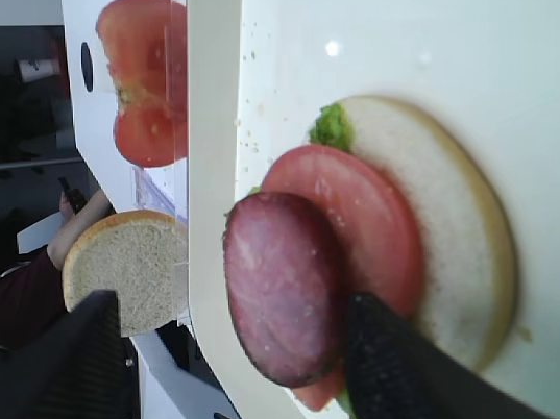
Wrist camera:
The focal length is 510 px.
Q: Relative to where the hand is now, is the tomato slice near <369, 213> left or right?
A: right
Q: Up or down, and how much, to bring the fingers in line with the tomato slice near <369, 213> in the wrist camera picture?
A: up: 17 millimeters
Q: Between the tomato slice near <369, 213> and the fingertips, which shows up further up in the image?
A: the tomato slice near <369, 213>
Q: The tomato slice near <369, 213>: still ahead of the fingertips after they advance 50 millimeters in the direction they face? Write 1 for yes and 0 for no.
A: 0
